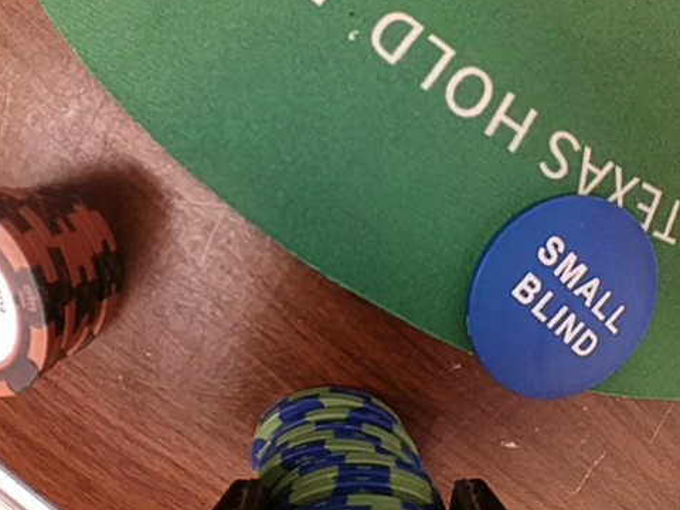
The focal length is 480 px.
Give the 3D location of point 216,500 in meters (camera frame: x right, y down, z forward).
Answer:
(-0.036, 0.071, 0.123)

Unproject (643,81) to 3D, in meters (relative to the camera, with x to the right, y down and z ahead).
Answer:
(0.068, -0.039, 0.088)

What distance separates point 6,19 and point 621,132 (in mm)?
147

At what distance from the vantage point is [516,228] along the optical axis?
9.5 centimetres

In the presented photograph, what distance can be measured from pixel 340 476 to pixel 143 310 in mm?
60

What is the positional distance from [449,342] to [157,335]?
68 millimetres

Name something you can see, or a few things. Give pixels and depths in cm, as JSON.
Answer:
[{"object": "mat", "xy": [315, 84], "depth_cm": 9.1}]

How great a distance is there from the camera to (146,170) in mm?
99

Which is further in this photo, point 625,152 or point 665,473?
point 665,473

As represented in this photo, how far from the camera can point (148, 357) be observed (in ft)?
0.363

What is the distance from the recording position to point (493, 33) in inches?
3.43

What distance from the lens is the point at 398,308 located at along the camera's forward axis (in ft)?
0.338

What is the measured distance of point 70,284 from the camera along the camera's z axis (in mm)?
80

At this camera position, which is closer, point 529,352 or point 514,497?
point 529,352

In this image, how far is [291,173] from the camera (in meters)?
0.096

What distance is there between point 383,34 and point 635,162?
2.47 inches

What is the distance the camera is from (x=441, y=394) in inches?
4.40
